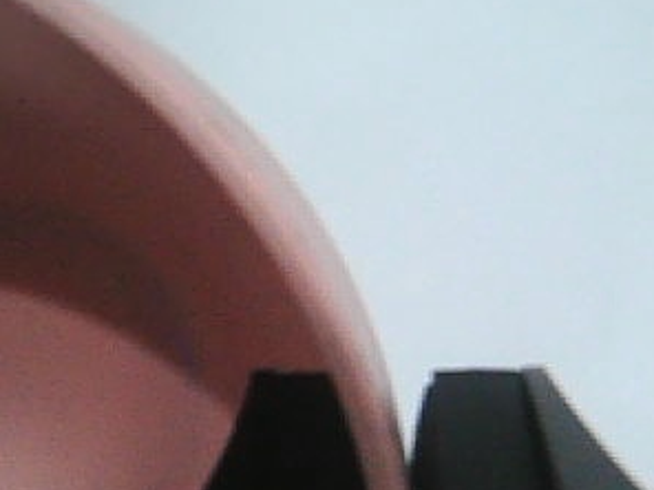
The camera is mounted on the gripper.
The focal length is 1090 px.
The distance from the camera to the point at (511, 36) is 34.8 centimeters.
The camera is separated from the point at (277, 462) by 9.6 centimeters.
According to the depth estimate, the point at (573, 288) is 35.8 centimeters from the camera.
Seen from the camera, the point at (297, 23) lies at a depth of 32.2 centimeters.
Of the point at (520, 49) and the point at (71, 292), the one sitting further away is the point at (520, 49).
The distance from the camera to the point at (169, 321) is 16.3 centimeters.
